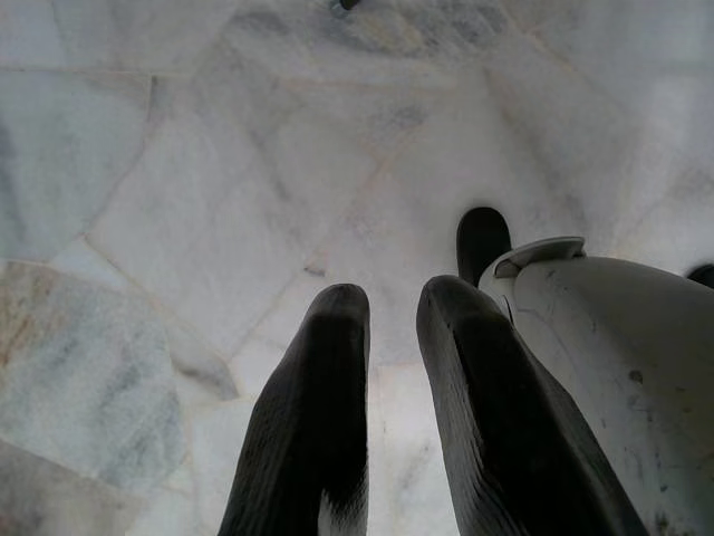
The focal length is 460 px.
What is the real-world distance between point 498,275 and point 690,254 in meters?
0.342

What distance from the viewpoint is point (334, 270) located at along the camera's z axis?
0.650 m

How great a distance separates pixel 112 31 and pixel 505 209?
24.74 inches

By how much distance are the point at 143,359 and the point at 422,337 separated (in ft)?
2.358

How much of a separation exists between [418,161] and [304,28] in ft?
0.808

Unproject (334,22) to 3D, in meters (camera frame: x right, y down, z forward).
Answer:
(-0.036, -0.337, 0.625)

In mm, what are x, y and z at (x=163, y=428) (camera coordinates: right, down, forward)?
(-311, 255, 714)

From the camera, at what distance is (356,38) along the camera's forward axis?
24.52 inches

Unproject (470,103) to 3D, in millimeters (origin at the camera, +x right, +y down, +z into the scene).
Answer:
(147, -219, 606)

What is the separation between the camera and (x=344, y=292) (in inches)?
3.84

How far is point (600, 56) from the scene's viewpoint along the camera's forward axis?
606 millimetres

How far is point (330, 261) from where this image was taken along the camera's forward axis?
65.0 cm

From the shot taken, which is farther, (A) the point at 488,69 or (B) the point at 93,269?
(B) the point at 93,269

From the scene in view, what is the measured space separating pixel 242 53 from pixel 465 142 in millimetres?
342

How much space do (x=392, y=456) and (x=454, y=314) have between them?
639 millimetres

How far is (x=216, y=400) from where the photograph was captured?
69.6 centimetres

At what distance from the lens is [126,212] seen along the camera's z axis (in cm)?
69.5

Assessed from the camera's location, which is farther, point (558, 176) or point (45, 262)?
point (45, 262)

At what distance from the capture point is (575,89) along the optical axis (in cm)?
61.0

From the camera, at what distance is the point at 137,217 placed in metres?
0.693
